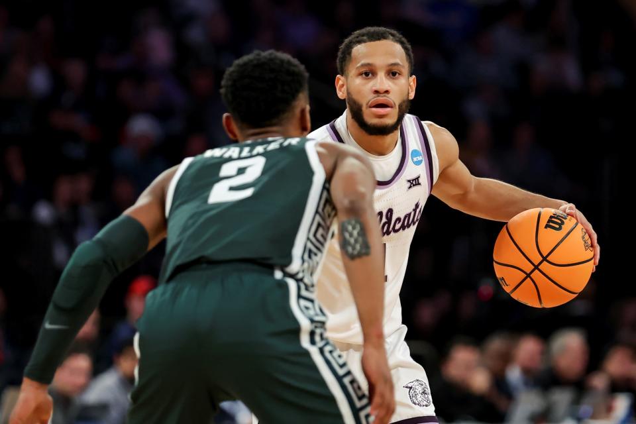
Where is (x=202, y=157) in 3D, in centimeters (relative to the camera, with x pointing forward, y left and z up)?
(756, 43, 20)

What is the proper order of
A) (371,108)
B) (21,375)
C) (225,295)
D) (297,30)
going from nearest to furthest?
(225,295) < (371,108) < (21,375) < (297,30)

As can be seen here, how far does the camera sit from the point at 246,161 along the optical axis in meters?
7.30

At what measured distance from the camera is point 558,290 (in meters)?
10.7

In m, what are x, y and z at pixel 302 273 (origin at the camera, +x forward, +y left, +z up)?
(7.10, 0.05, -0.22)

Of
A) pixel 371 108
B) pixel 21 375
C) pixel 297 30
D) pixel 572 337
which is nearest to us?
pixel 371 108

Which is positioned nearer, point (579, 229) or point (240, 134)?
point (240, 134)

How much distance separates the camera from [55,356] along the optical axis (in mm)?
7191

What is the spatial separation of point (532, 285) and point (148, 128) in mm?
12849

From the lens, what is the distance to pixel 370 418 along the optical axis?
683cm

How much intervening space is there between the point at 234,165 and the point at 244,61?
0.45 meters

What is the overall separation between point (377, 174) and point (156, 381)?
3.78m

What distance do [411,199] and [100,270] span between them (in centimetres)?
351

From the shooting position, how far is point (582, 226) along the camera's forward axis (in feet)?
35.3

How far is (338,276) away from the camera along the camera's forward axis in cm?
1009

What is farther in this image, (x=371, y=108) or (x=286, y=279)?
(x=371, y=108)

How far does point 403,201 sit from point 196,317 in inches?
151

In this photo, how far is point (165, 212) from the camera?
759 centimetres

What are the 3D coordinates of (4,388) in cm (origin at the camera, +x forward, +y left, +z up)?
(1725, 266, -150)

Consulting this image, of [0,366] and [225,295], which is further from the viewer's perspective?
[0,366]

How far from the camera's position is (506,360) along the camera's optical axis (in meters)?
22.5

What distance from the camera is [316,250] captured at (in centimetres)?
725

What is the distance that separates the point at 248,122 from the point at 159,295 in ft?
2.91
